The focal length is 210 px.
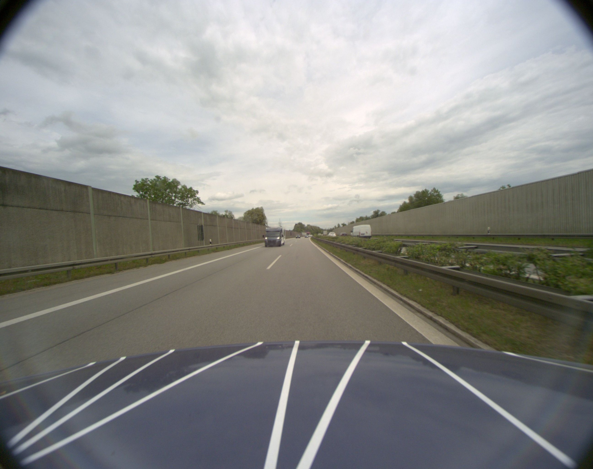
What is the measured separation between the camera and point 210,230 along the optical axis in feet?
78.9

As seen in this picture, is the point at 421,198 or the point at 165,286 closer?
the point at 165,286

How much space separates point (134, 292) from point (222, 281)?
2585 millimetres

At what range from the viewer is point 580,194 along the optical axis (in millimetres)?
12914

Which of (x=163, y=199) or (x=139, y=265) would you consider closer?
(x=139, y=265)

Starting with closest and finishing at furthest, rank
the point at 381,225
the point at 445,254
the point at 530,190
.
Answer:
the point at 445,254, the point at 530,190, the point at 381,225

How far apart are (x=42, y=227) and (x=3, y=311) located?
5278mm

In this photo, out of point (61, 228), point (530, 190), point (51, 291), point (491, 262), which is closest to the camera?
point (491, 262)

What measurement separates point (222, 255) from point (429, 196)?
2920 inches

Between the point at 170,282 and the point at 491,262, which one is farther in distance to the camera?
the point at 170,282

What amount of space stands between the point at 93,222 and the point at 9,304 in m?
6.36

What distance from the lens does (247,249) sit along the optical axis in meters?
24.1

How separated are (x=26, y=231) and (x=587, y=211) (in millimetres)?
28463

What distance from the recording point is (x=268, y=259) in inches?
560

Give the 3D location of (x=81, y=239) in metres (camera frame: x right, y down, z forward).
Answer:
(-10.40, 0.15, 10.01)

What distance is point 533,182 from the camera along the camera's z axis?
607 inches

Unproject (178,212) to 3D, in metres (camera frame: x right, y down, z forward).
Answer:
(-10.31, -2.13, 18.03)

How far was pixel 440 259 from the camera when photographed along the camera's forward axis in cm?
530

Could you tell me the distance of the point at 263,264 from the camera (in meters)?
11.6

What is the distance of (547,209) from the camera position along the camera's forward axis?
14.7 m

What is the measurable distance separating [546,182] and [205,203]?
171ft

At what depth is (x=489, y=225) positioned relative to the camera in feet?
63.7

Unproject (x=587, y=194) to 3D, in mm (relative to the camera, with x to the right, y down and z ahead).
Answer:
(17530, -2524, 12606)
